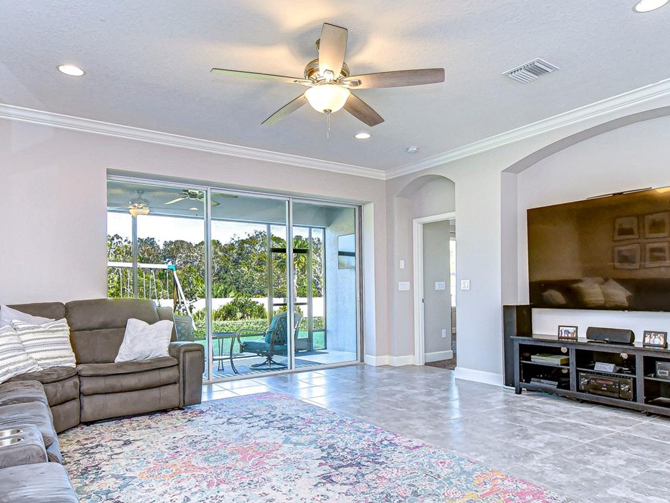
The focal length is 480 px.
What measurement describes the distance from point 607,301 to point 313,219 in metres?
3.63

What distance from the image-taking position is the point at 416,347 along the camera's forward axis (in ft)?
22.4

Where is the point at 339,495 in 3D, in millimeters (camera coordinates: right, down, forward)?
(19, 1301, 2477)

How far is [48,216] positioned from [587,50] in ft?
15.3

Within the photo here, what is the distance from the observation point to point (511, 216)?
17.8ft

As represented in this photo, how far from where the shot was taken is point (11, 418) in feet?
7.71

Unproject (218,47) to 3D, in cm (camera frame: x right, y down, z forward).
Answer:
(-78, -134, 319)

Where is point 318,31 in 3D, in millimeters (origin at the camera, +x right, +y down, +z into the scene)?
(-105, -1345, 3006)

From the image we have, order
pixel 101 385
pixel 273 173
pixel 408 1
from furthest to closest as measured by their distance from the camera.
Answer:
1. pixel 273 173
2. pixel 101 385
3. pixel 408 1

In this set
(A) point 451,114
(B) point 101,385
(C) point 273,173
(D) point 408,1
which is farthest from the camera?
(C) point 273,173

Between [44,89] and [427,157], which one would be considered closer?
[44,89]

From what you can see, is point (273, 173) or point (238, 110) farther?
point (273, 173)

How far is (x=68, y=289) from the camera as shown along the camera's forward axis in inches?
177

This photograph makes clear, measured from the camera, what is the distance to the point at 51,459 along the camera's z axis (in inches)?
82.7

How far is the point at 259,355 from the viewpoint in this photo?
597cm

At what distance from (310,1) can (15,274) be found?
354cm

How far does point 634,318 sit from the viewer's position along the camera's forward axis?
447cm

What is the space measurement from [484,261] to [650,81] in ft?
7.39

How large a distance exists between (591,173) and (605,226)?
654 millimetres

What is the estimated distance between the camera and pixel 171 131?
4918mm

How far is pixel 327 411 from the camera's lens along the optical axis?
4.17 meters

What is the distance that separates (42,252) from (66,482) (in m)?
3.33

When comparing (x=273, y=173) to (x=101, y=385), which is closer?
(x=101, y=385)
